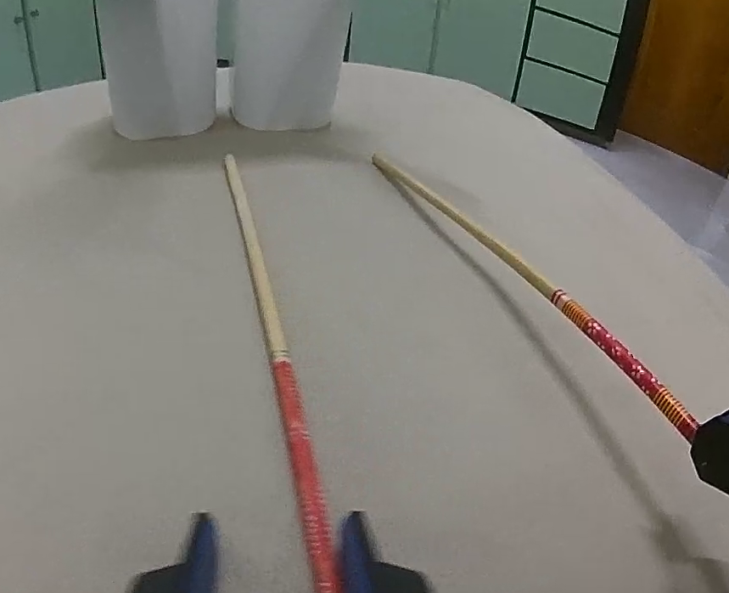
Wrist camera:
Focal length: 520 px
Q: For this image, is the camera closer to the spot at pixel x=361, y=390 or not, when compared with the spot at pixel x=473, y=73? True or false?
A: true
Q: Estimate how far from the lens the spot at pixel x=485, y=62 is.
A: 199.0 cm
Q: distance the spot at pixel x=117, y=469 and the spot at pixel x=256, y=34
A: 24.7 cm
Q: Depth order question: does the spot at pixel x=256, y=34 come after the spot at pixel x=666, y=96 going away from the camera? True or false?
A: false
Q: If I'm looking through this camera, how far away is the spot at pixel x=117, y=469?
A: 12.3 cm
